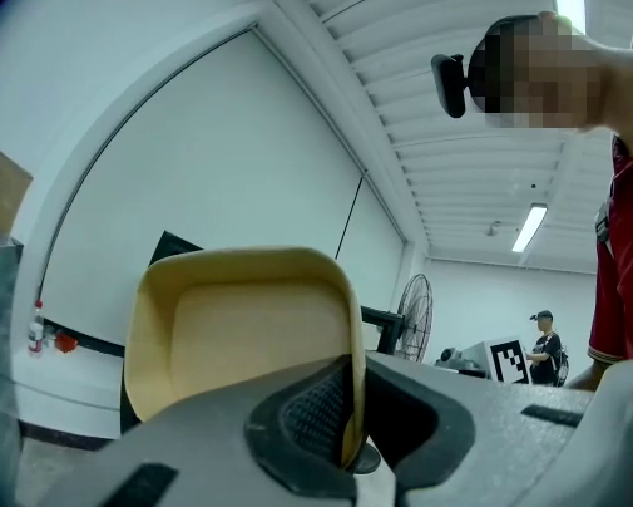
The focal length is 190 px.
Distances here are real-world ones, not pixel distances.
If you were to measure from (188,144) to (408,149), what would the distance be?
7.364 feet

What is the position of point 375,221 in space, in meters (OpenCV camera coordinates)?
(0.794, -0.446, 2.480)

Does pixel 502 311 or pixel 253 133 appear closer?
pixel 253 133

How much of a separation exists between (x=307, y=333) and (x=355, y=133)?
2130 millimetres

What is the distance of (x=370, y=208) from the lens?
2.361 meters

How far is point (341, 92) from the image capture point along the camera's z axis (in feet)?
4.685

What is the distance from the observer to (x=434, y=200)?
2588 millimetres

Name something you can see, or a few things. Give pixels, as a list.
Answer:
- container (235, 335)

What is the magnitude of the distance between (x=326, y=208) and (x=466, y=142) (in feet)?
5.740

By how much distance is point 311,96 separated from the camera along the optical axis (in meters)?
1.452

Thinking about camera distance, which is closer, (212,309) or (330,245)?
(212,309)

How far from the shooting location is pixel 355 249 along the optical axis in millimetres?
2159

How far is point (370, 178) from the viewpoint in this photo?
224.7 cm

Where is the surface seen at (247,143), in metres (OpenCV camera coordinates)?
(-0.469, -0.721, 1.157)

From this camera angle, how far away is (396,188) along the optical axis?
2.376 metres

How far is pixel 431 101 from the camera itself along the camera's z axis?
4.436ft

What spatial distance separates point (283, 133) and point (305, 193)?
503mm

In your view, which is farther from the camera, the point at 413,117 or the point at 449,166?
the point at 449,166
